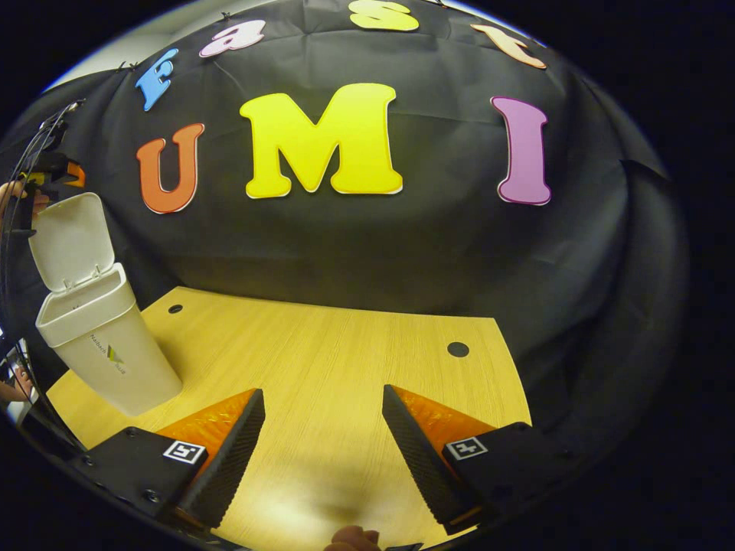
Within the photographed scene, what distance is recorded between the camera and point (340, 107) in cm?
40.3

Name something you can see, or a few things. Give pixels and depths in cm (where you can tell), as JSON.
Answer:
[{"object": "wooden table", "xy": [322, 344], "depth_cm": 56.1}, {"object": "white desktop bin", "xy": [100, 344]}]

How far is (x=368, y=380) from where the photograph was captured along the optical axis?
0.46m

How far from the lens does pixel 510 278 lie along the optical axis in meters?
0.57

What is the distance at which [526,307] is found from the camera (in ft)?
2.00

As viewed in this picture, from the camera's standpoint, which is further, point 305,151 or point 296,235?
point 296,235

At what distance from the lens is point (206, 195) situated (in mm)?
523

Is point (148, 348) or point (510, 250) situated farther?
point (510, 250)

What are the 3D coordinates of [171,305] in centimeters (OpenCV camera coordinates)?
(-67.9, 11.7, 65.4)

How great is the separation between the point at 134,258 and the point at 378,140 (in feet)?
3.33

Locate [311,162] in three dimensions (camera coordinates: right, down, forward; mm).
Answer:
(-111, -279, 470)

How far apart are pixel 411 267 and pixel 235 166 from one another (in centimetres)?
51.9

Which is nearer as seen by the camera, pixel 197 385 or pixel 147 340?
pixel 147 340

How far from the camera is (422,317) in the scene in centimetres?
68.3

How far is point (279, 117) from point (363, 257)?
0.43 metres

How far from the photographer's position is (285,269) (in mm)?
632

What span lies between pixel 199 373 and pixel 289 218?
46.9cm

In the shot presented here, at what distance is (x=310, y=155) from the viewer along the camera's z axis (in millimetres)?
462
